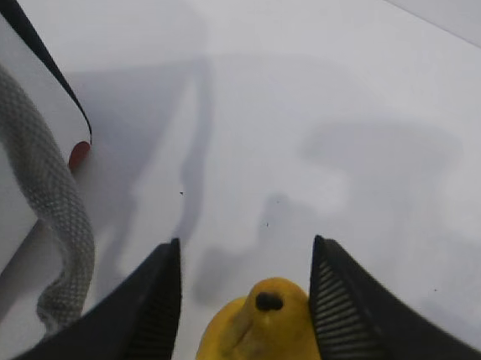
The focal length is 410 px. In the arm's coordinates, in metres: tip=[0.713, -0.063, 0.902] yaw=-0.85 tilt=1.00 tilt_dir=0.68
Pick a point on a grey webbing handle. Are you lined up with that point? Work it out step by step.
Grey webbing handle: pixel (40, 170)
Where the gripper would land if lowered vertically: (227, 344)
Gap right in the image ≈ -0.064 m
Gap up in the image ≈ 0.033 m
Image right, in the arm's axes = (cos(yaw), sin(yaw)) = (cos(-0.85), sin(-0.85)) = (0.660, -0.751)
Image up, in the arm's axes = (-sin(yaw), cos(yaw)) = (0.751, 0.660)
Move = gap right × image right + gap up × image up = -0.064 × (0.660, -0.751) + 0.033 × (0.751, 0.660) = (-0.017, 0.070) m
Goal = tip + move = (0.713, -0.063) + (-0.017, 0.070) = (0.696, 0.007) m
Distance to move = √((-0.017)² + 0.070²) = 0.072 m
Lined up (within 0.02 m)? 0.072 ≥ 0.02, so no
